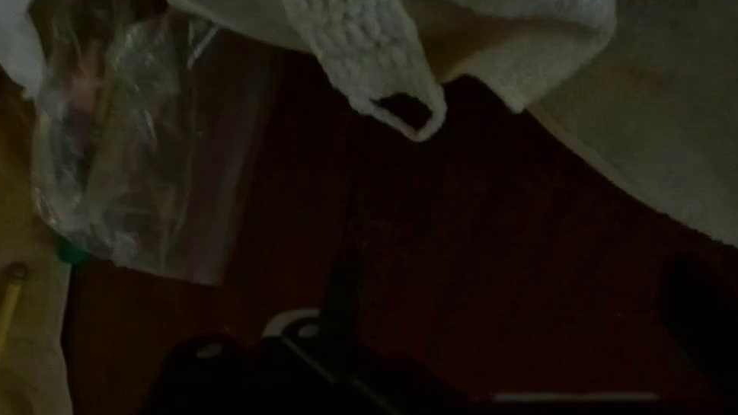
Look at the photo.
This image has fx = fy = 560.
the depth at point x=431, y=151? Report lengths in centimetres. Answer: 26.2 cm.
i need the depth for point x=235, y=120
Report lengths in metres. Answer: 0.291 m.
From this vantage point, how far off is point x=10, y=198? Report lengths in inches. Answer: 15.0 in.
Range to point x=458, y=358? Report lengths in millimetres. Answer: 307 mm.
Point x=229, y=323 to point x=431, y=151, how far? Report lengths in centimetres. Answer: 19.3 cm.
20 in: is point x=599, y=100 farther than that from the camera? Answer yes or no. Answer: No.
